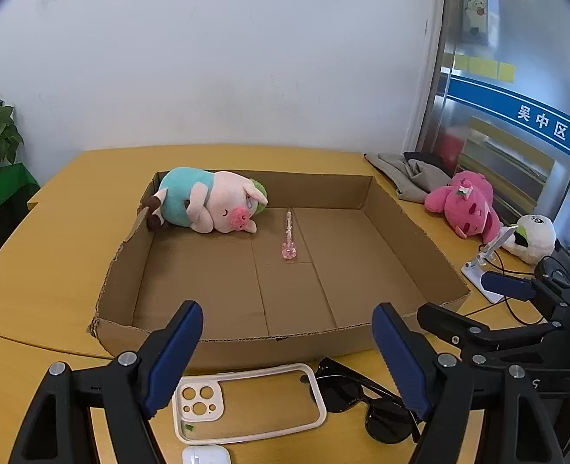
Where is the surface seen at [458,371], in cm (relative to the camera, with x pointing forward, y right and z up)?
(6.3, 5.5, -4.4)

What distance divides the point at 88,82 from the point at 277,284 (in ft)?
3.023

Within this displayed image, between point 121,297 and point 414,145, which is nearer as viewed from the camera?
point 121,297

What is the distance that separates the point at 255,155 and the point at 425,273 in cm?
62.5

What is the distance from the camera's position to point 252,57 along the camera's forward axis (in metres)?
0.729

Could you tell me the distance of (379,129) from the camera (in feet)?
3.167

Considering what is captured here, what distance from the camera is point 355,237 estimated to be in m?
0.487

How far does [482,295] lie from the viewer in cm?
39.1

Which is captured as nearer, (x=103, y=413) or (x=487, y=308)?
(x=103, y=413)

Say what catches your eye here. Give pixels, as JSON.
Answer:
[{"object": "yellow table", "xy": [45, 278]}]

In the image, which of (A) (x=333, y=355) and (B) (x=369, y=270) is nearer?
(A) (x=333, y=355)

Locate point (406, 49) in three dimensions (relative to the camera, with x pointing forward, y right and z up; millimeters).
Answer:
(775, 468, 701)

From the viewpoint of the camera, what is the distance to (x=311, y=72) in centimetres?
79.5

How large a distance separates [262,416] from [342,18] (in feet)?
3.432

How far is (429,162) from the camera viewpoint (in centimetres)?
86.9

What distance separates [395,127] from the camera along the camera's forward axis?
969mm

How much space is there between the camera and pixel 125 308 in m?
0.263

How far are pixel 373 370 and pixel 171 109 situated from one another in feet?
2.948
